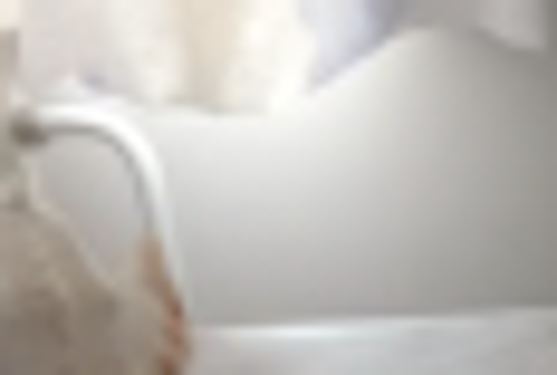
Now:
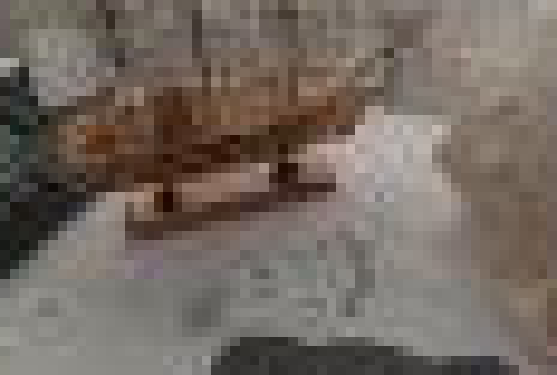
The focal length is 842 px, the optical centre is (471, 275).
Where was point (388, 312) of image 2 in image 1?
out of view
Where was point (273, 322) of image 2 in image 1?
out of view
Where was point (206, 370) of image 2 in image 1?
out of view
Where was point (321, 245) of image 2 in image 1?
out of view
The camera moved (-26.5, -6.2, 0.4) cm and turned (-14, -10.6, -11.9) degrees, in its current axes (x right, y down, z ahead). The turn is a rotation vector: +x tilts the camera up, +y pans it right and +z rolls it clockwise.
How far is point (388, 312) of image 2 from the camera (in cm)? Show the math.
Match in image 1: out of view, so can't triangulate
Estimated depth ≈ 44.5 cm
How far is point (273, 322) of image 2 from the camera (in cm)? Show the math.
Match in image 1: out of view, so can't triangulate
Estimated depth ≈ 43.5 cm
